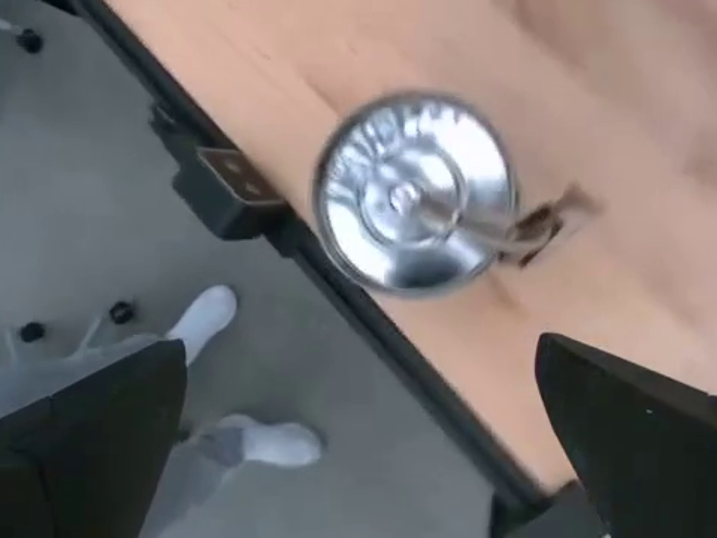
Input: Check: the point at column 168, row 106 nearer than 8 inches to camera? Return a boolean.
Output: False
Input: camera distance: the point at column 378, row 416 less than the point at column 96, row 154? Return a boolean.
Output: True
Input: Depth of the point at column 129, row 168 from the viewer in inches?
Output: 51 inches.
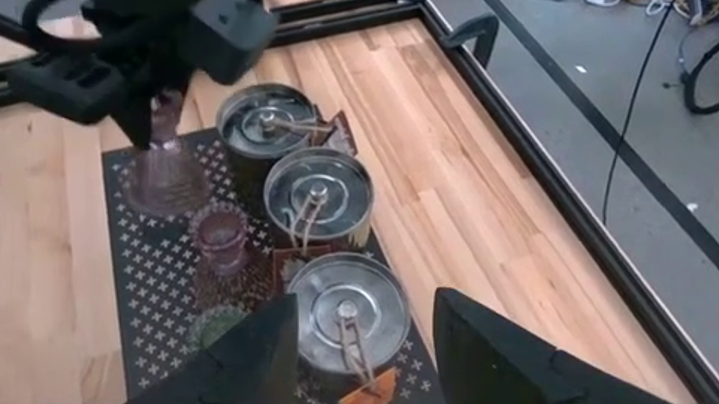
Input: Check: the point at column 485, row 380 nearer than 4 inches to camera? Return a boolean.
Output: True
Input: camera distance: the point at column 586, row 33 less than the point at column 14, row 220? Return a boolean.
Output: False
Input: Depth of the point at column 630, row 334 from the viewer in inches?
Output: 21 inches.
